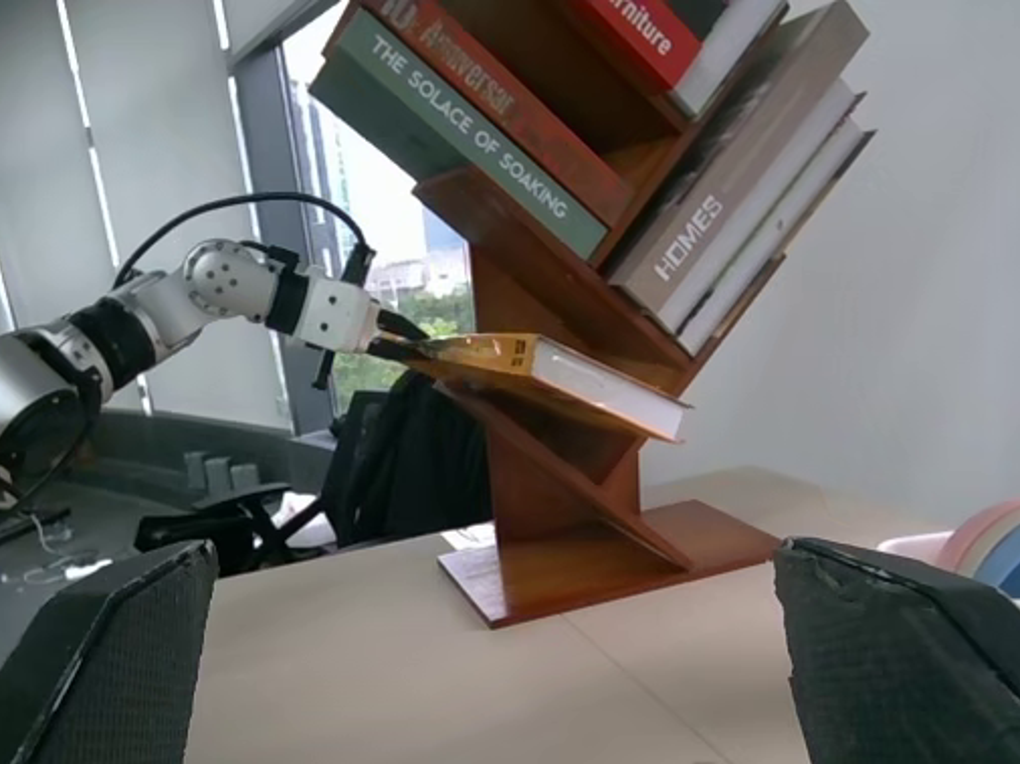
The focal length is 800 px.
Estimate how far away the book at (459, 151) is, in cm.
48.8
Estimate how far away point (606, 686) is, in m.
0.51
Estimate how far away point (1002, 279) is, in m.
0.78
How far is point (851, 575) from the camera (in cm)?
8.4
